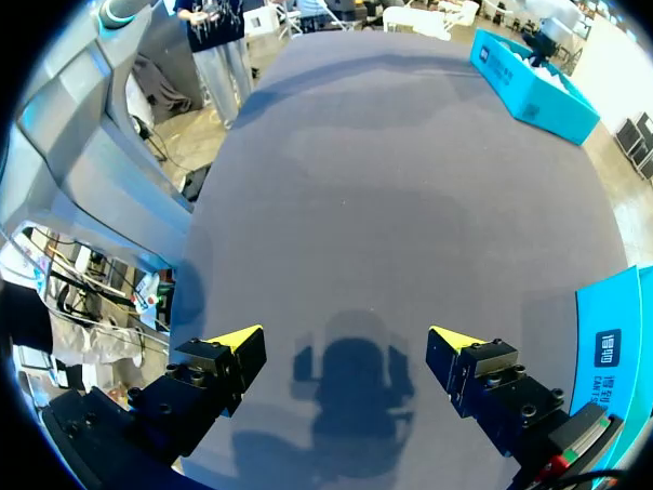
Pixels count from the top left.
How far is the table seen at (x=397, y=197) from the spot at (x=223, y=317), in inches? About 11.1 inches
From the camera's point of view, is the table seen at (x=397, y=197) or the spot at (x=250, y=127) farther away? The spot at (x=250, y=127)
Straight-line distance, the spot at (x=304, y=243) to the spot at (x=392, y=330), in inches? About 5.9 inches
So how far away from us is the spot at (x=223, y=317) in this picture, in inches? About 10.5 inches
how far the spot at (x=250, y=127) from the spot at (x=156, y=223)
I need it in inches. About 15.7 inches
Let me know the depth of the spot at (x=350, y=441). I need it in inches. About 7.5 inches
Please tell me the depth of the spot at (x=156, y=223) as seen from the camera. I need it in inches. About 20.6 inches
